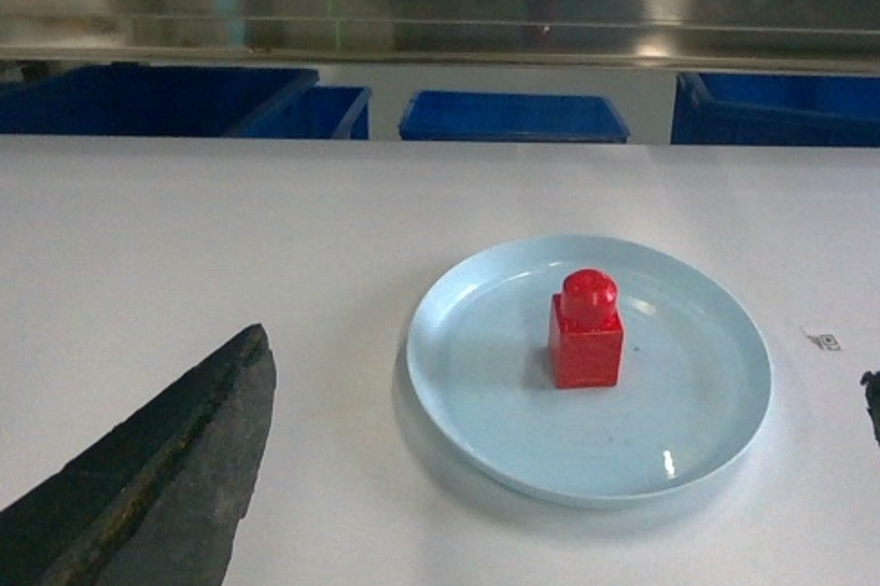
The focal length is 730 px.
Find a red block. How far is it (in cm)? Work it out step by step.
Position in the image: (586, 328)
Edges: (587, 268), (587, 387)
Size in pixels = 387 - 268 = 119 px
Physical size ≈ 6.1 cm
Distance = focal length · physical size / size in pixels = 730 · 6.1 / 119 = 37.4 cm
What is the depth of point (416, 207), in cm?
51.1
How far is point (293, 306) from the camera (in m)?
0.42
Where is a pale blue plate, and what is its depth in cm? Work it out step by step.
Position in the image: (676, 420)
Edges: (407, 372), (772, 372)
Size in pixels = 772 - 407 = 365 px
Physical size ≈ 17.7 cm
Distance = focal length · physical size / size in pixels = 730 · 17.7 / 365 = 35.4 cm
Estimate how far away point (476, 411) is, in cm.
35.0
